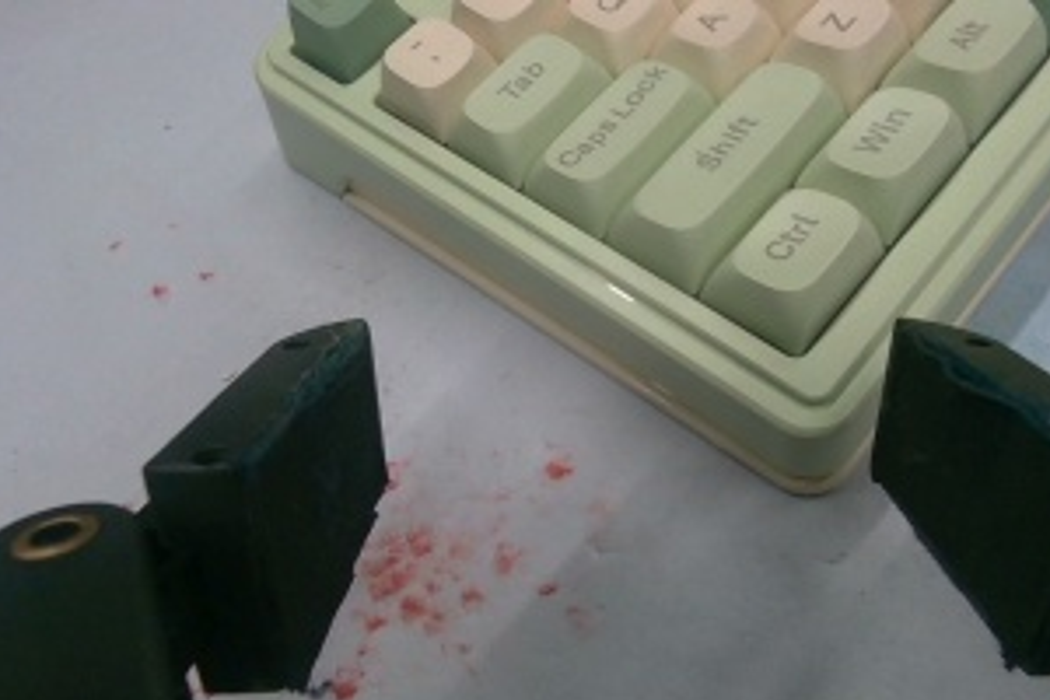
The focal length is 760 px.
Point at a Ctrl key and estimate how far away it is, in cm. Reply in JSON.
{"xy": [796, 271], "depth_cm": 10.6}
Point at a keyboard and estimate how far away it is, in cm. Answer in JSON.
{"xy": [729, 180], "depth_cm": 11.4}
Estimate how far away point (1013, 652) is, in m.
0.080
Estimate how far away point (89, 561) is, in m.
0.067
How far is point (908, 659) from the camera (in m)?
0.108
